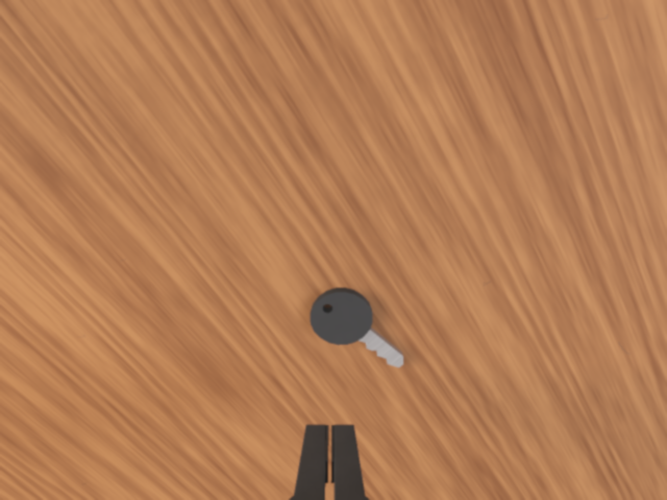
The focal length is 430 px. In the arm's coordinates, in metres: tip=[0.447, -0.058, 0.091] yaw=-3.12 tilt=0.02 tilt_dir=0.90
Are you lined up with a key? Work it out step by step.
Key: at (350, 323)
Where the gripper would land: (331, 362)
Gap right in the image ≈ 0.006 m
Gap up in the image ≈ 0.023 m
Image right, in the arm's axes = (cos(yaw), sin(yaw)) = (cos(-3.12), sin(-3.12)) = (-1.000, -0.022)
Image up, in the arm's axes = (-sin(yaw), cos(yaw)) = (0.022, -1.000)
Move = gap right · image right + gap up · image up = 0.006 · (-1.000, -0.022) + 0.023 · (0.022, -1.000) = (-0.005, -0.023) m
New position = tip + move = (0.447, -0.058) + (-0.005, -0.023) = (0.442, -0.081) m
Length of the move = √((-0.005)² + (-0.023)²) = 0.024 m
Lined up (within 0.02 m)? 0.024 ≥ 0.02, so no
